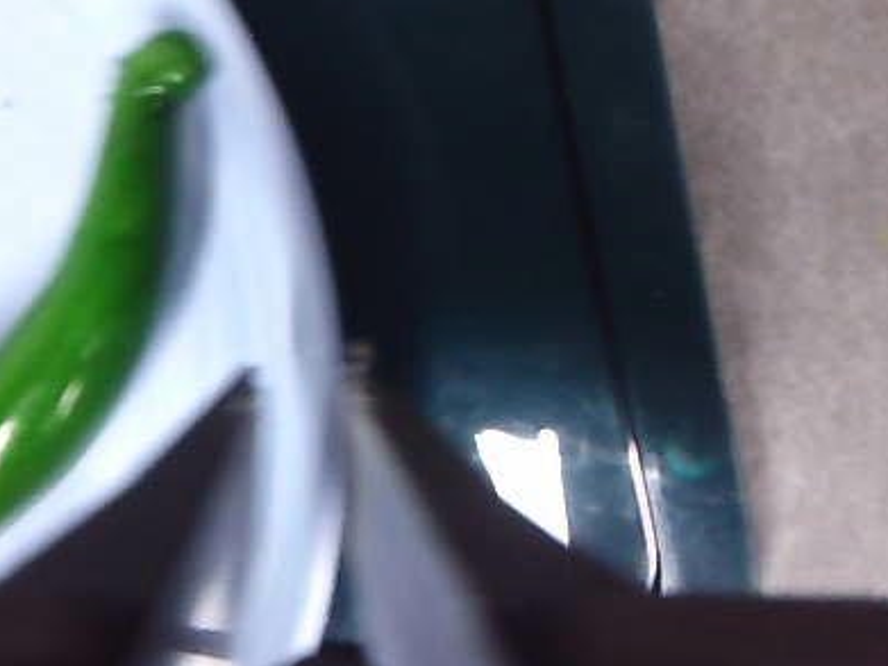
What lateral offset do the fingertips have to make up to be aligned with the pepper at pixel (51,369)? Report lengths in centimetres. 3.6 cm to the left
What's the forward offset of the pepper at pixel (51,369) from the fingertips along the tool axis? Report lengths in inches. roughly 0.8 in
